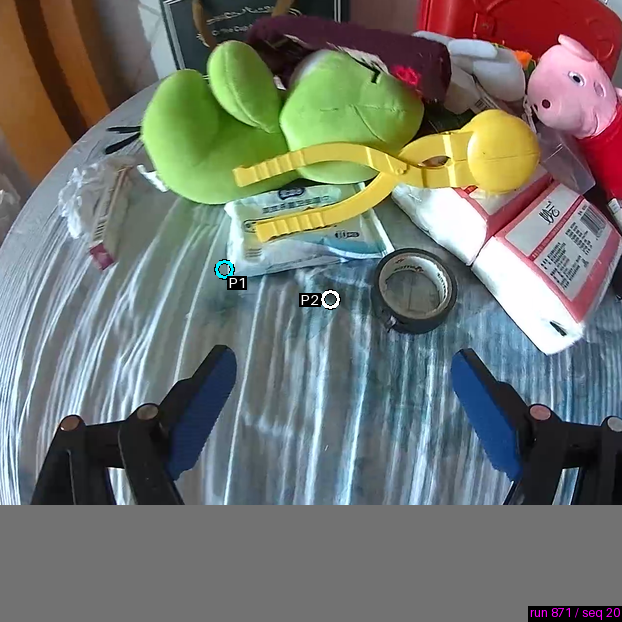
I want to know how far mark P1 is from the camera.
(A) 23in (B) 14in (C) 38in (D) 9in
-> (D)
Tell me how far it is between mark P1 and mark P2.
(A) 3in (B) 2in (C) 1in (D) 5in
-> (A)
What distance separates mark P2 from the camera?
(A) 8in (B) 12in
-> (A)
